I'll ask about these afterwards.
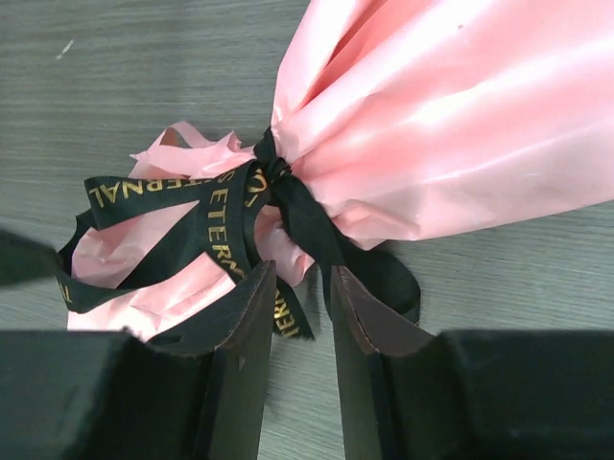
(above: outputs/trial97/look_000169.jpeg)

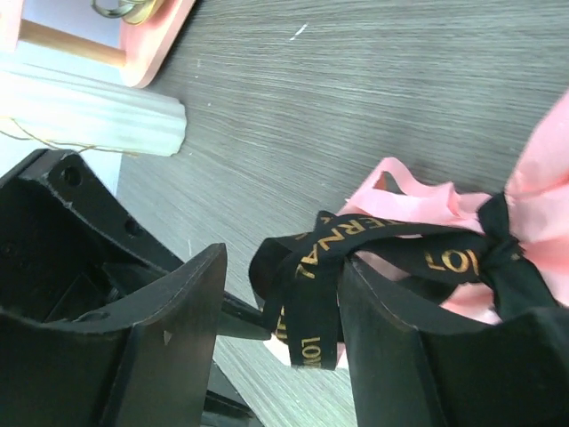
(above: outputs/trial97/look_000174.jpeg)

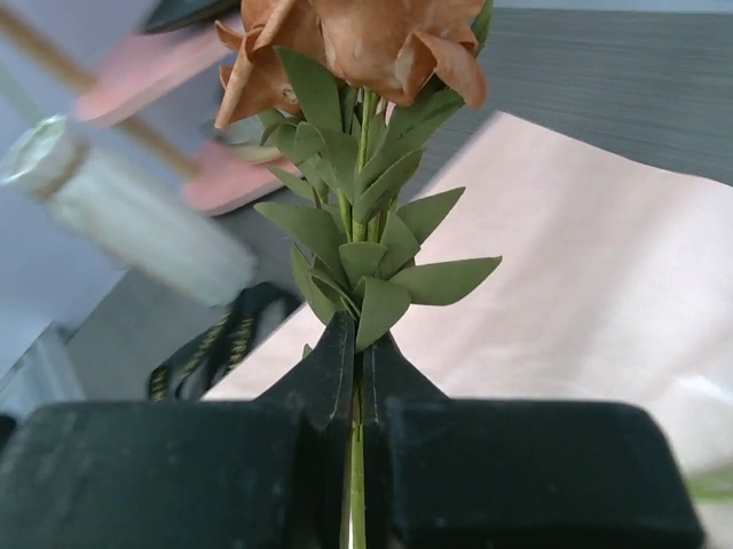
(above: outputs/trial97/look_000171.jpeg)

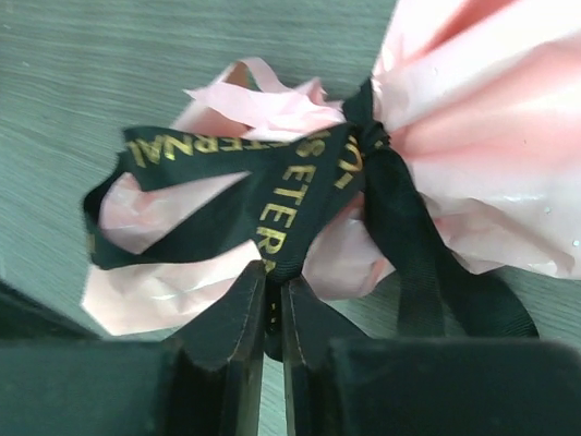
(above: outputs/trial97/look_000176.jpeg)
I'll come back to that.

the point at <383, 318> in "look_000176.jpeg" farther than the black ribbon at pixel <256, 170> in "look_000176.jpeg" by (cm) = 5.1
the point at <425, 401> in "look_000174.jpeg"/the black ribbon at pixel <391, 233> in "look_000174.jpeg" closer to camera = point at <425, 401> in "look_000174.jpeg"
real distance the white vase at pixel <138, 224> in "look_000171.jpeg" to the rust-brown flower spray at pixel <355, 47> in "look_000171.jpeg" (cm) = 36.8
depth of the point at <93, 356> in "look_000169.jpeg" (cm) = 3.3
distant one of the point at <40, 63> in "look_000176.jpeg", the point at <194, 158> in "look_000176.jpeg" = point at <40, 63> in "look_000176.jpeg"
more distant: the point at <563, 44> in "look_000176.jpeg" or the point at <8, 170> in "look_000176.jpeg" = point at <8, 170> in "look_000176.jpeg"
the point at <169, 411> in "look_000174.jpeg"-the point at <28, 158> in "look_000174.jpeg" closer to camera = point at <169, 411> in "look_000174.jpeg"
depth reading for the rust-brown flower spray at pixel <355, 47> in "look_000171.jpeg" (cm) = 10.3
